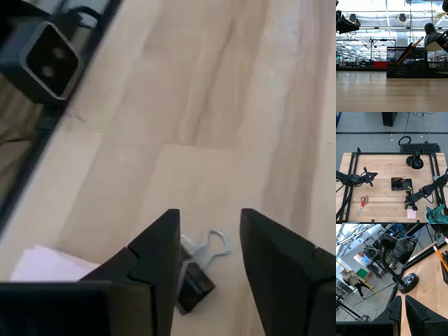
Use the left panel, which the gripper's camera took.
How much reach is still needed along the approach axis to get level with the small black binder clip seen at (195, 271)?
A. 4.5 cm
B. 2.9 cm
B
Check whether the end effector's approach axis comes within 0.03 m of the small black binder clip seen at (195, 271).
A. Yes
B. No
B
